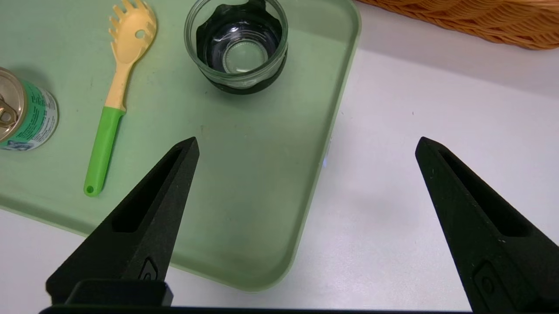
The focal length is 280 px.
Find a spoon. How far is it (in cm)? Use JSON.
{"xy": [120, 83], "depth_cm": 24.1}
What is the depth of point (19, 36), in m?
0.264
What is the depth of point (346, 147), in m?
0.246
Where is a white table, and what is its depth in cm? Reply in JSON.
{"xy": [393, 174], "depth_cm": 24.2}
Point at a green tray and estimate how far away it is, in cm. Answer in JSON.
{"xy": [270, 183], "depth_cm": 24.1}
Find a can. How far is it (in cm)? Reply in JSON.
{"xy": [26, 117], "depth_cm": 22.1}
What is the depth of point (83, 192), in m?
0.242
